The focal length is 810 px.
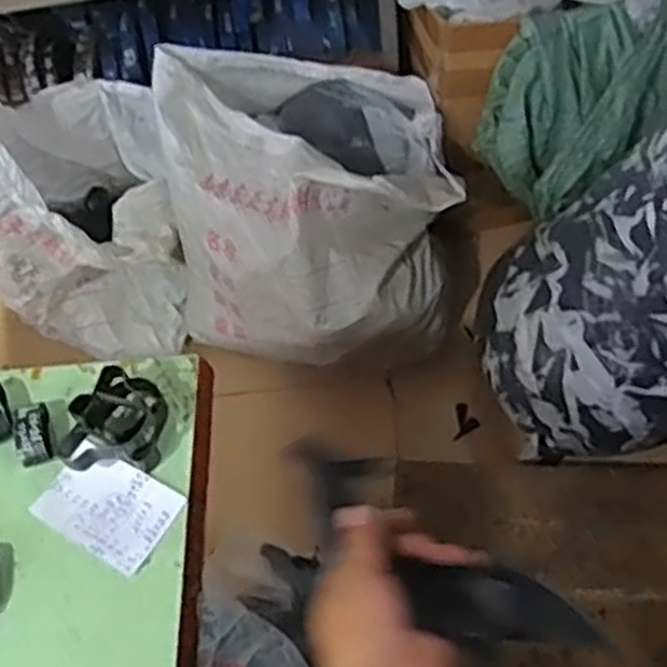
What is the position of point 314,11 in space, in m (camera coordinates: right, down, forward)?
(-0.041, -0.679, 1.695)

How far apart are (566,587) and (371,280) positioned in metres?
0.667

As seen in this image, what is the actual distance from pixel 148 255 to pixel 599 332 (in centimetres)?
91.3

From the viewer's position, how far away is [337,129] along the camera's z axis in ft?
5.547

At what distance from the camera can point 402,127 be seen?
1.647 m

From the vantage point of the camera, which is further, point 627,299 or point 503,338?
point 503,338

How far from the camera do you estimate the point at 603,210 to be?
1438 mm

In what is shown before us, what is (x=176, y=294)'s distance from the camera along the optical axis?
6.126 feet

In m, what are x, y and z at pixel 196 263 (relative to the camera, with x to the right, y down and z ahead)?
(-0.286, -0.147, 1.674)

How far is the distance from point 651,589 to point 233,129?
1.124 m

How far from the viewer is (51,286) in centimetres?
168.8

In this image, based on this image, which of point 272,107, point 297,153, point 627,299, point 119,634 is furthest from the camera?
point 272,107

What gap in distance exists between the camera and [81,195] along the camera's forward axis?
192.8 centimetres

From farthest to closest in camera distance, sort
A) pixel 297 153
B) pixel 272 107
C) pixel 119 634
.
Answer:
pixel 272 107 → pixel 297 153 → pixel 119 634

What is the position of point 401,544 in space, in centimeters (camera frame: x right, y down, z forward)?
(4.2, 13.1, 50.3)

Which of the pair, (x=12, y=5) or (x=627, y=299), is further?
(x=12, y=5)

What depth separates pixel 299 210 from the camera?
1.510 m

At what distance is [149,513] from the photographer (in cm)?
88.1

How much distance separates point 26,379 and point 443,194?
35.67 inches

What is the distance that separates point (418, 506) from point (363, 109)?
801 millimetres

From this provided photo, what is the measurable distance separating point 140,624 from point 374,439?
3.228ft

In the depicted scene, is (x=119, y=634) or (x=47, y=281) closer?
(x=119, y=634)

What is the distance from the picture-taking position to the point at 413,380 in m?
1.761
